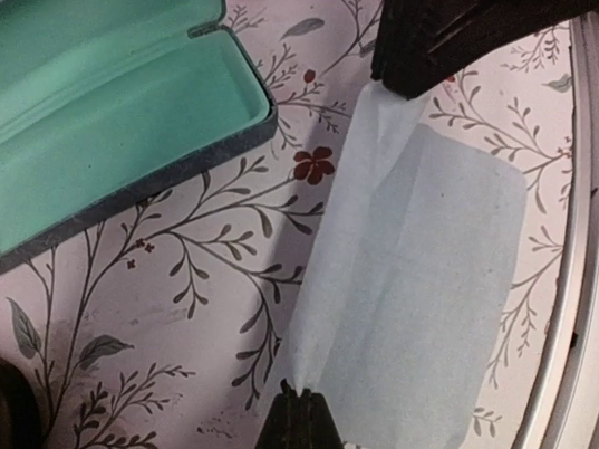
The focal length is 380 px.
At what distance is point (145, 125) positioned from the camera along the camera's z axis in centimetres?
16.5

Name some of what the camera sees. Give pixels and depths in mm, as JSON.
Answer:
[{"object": "pale blue cloth", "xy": [424, 288], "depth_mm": 142}, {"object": "open green-lined case", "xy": [89, 76], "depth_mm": 153}]

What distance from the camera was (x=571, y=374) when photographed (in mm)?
127

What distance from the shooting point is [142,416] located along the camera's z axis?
0.128 m

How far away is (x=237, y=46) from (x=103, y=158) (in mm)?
81

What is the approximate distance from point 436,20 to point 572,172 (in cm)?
12.3

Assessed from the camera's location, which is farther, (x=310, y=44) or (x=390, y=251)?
(x=310, y=44)

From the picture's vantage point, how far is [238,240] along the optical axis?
0.489 feet

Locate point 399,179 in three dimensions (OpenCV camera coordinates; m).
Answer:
(0.042, -0.019, 0.156)

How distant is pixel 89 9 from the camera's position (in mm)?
128

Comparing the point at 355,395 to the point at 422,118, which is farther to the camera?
the point at 422,118

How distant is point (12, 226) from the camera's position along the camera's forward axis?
14.9 cm

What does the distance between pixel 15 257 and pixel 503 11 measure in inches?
8.35

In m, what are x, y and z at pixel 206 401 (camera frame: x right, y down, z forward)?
(-0.035, 0.067, 0.130)

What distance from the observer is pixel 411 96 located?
0.116 meters

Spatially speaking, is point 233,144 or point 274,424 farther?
point 233,144

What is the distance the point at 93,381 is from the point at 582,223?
0.230m

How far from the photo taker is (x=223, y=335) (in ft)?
0.452
